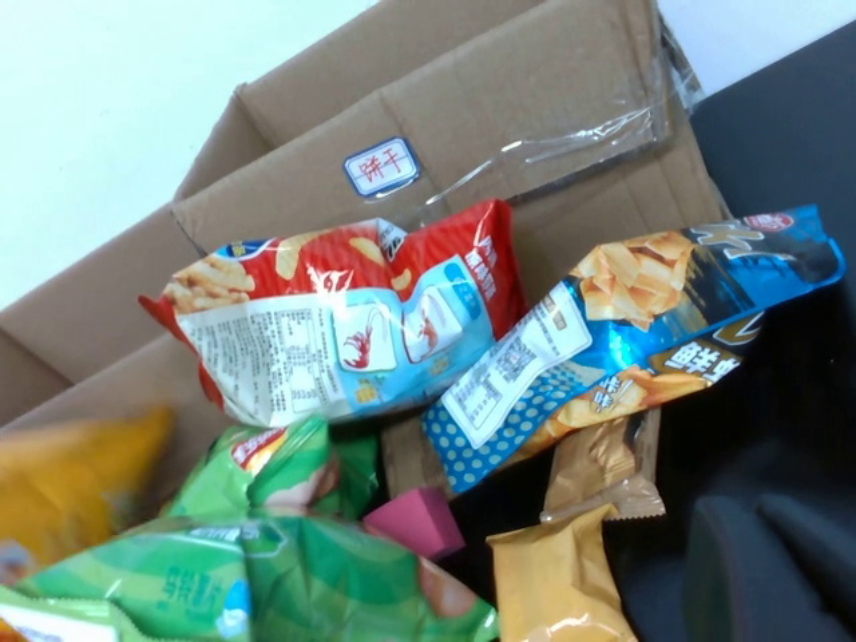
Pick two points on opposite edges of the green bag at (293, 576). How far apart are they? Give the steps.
Actual span ~ 17.8 cm
Endpoints: (34, 576), (447, 576)
Span in pixels = 447 - 34 = 413 px
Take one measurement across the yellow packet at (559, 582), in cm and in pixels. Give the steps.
Actual span ~ 5.4 cm
Endpoints: (498, 593), (610, 574)
Span in pixels = sqrt((610 - 498)**2 + (593 - 574)**2) = 114 px
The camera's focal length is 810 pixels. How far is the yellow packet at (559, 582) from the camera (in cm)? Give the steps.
Depth = focal length * actual span / span in pixels = 810 * 5.4 / 114 = 38.4 cm
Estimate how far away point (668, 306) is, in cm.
37.0
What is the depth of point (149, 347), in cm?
49.1
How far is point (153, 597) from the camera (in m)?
0.299
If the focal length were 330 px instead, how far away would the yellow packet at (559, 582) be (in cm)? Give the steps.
Depth = focal length * actual span / span in pixels = 330 * 5.4 / 114 = 15.6 cm
